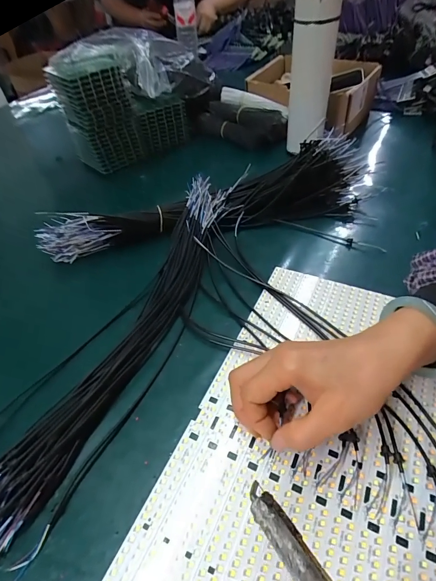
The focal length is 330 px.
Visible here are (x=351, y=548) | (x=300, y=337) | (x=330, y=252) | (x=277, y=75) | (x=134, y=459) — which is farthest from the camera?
(x=277, y=75)

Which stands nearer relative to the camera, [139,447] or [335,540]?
[335,540]

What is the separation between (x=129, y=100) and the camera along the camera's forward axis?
61.4cm

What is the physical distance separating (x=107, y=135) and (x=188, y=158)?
0.599 feet

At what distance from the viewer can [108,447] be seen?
11.22 inches

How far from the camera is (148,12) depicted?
184.8 cm

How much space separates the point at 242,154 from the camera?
68.2 cm

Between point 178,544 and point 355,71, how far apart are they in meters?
0.841

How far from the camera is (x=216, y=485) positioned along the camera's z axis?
0.840 ft

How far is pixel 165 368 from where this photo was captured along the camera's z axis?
335 millimetres

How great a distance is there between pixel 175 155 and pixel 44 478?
63.9 cm

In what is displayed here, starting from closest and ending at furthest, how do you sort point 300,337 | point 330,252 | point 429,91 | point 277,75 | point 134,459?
point 134,459 → point 300,337 → point 330,252 → point 429,91 → point 277,75

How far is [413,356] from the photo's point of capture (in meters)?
0.236

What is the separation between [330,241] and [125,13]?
2352mm

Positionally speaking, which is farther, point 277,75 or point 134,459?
point 277,75

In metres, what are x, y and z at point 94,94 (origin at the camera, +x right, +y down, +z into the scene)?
(-0.211, -0.334, 0.565)

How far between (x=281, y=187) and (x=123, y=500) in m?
0.417

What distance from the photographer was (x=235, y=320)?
0.368 meters

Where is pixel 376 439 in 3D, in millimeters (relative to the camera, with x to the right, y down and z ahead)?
(129, 121, 269)

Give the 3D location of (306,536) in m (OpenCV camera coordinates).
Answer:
(0.061, 0.170, 0.229)

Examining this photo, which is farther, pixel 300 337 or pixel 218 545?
pixel 300 337

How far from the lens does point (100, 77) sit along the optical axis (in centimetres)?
56.2

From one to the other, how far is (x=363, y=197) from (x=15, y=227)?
851 millimetres
